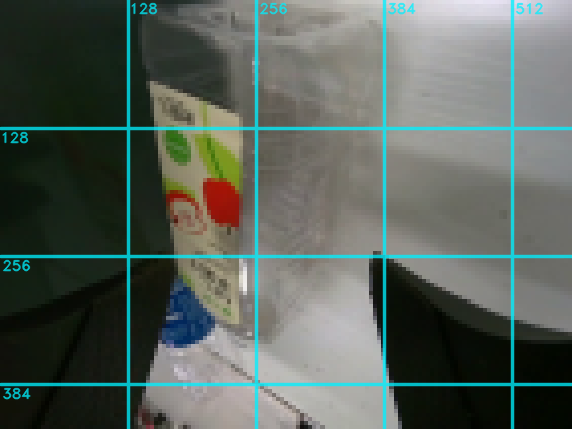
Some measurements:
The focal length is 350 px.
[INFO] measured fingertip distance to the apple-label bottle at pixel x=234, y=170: 4 centimetres
